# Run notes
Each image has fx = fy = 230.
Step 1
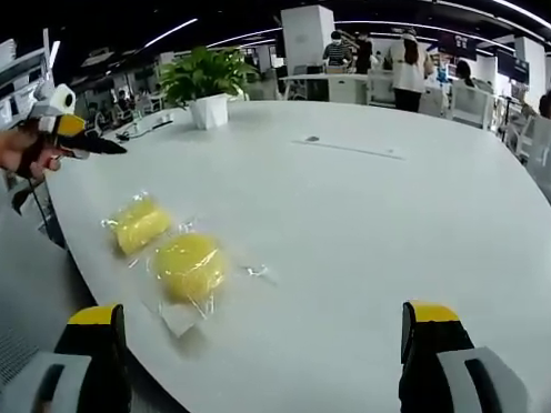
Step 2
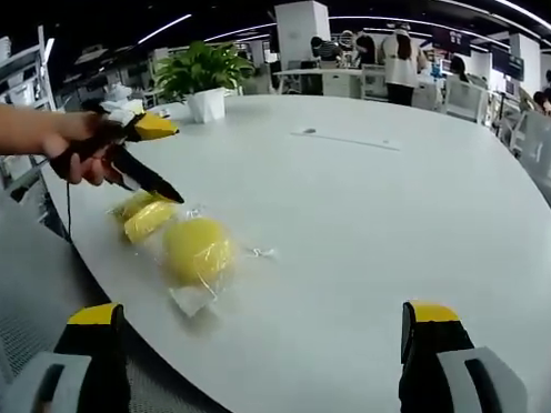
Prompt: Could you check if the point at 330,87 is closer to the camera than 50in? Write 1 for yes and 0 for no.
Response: 0

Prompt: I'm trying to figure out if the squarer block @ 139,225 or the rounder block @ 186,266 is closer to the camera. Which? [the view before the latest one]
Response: The rounder block.

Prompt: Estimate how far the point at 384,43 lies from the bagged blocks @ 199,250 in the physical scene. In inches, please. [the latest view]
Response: Approximately 109.4in.

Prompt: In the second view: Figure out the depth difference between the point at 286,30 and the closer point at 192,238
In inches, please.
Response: Approximately 165.1in.

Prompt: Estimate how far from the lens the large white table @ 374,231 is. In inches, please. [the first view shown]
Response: Approximately 11.6in.

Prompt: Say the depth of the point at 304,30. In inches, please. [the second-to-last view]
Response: Approximately 169.8in.

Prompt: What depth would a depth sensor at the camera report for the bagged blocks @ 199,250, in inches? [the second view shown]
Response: Approximately 9.1in.

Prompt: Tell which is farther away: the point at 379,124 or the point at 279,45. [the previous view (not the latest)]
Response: The point at 279,45.

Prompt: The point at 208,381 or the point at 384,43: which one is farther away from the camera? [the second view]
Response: The point at 384,43.

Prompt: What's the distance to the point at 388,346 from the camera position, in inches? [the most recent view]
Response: Approximately 6.5in.

